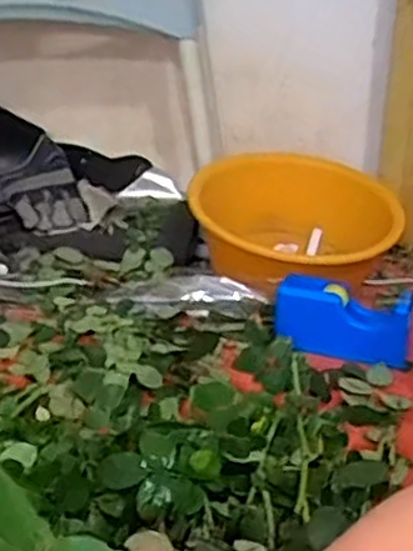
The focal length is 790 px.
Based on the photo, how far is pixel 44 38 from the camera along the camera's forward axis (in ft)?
5.42

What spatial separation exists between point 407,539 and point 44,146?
4.836 ft

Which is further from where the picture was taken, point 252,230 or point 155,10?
point 252,230

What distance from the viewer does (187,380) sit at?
112.2 centimetres

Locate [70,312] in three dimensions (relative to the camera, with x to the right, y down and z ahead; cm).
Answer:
(-21.7, 6.3, 129.9)

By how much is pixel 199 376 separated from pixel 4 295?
0.41m

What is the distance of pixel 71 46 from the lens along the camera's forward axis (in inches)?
64.68

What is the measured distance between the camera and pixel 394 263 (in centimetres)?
156.1

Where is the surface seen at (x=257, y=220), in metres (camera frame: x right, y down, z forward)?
(0.100, -0.104, 1.551)

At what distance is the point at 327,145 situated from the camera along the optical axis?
176.6cm

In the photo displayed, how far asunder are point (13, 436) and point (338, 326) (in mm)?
510

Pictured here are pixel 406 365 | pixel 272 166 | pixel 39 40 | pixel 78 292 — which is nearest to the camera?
pixel 406 365

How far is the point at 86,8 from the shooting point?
1423 millimetres

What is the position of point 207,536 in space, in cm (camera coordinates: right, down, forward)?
(0.0, 24.5, 71.8)

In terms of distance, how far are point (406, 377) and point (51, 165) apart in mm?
917

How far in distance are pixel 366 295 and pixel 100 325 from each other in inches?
19.13

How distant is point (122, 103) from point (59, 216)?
0.35m

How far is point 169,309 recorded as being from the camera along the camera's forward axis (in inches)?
50.76

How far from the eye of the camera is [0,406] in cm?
101.1

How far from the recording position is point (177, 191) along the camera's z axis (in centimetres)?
173.5

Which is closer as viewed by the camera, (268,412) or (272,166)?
(268,412)

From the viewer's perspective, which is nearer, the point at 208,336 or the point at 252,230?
the point at 208,336

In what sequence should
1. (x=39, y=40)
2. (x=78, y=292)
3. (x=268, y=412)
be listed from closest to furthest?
(x=268, y=412)
(x=78, y=292)
(x=39, y=40)
